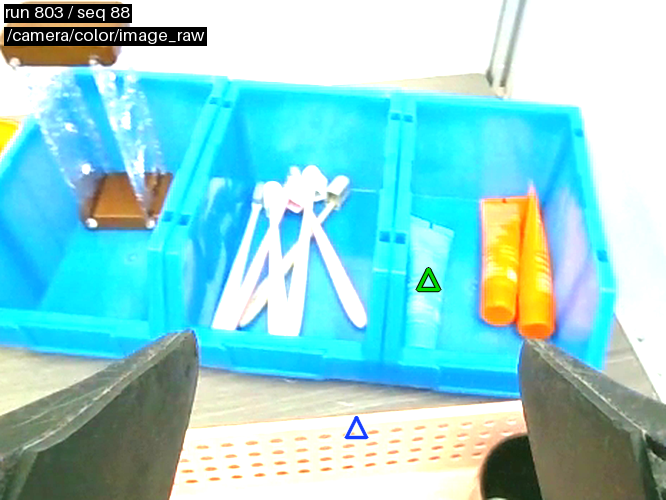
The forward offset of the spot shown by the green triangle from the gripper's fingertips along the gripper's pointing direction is 0.243 metres.
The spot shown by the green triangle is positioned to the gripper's right.
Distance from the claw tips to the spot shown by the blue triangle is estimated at 0.238 metres.
